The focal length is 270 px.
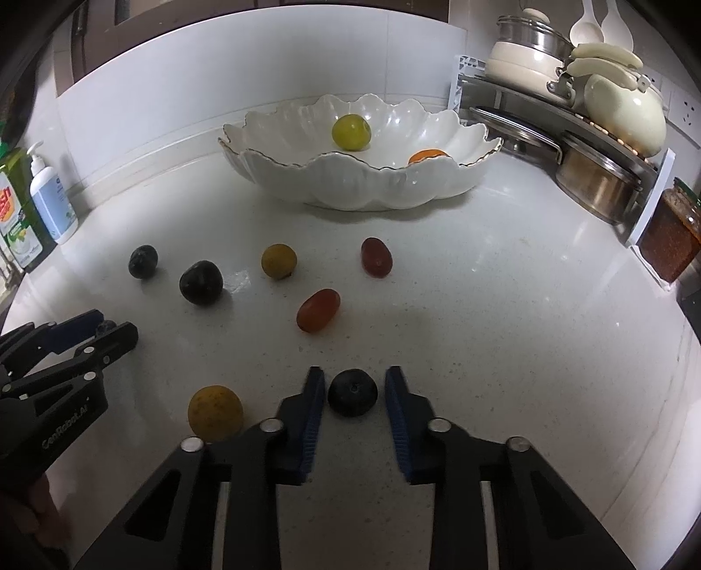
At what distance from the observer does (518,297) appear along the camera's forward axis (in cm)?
16.5

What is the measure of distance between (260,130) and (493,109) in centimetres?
48.8

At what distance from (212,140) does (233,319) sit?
0.36 metres

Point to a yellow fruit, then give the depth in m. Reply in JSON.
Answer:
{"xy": [215, 412], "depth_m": 0.096}

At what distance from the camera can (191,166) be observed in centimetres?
32.6

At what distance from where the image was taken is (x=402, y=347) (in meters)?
0.14

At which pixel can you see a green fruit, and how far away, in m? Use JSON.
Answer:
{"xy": [351, 132], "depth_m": 0.272}

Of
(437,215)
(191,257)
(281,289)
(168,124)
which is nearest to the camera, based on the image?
(281,289)

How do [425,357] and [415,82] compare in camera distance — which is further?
[415,82]

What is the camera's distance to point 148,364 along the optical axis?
128 mm

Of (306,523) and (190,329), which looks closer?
(306,523)

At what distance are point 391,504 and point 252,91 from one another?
0.51 meters

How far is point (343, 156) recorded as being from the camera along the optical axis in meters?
0.13

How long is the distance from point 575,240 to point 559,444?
22.8 cm

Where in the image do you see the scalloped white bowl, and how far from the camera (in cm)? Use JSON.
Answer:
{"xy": [363, 184], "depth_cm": 15.9}

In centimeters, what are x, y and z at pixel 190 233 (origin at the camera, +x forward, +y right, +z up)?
(20.8, -15.0, 6.1)

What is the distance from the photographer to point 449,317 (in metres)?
0.15

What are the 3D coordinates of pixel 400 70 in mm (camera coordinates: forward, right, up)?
(359, 85, 426)

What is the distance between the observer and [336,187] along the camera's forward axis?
0.532 ft

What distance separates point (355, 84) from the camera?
361mm
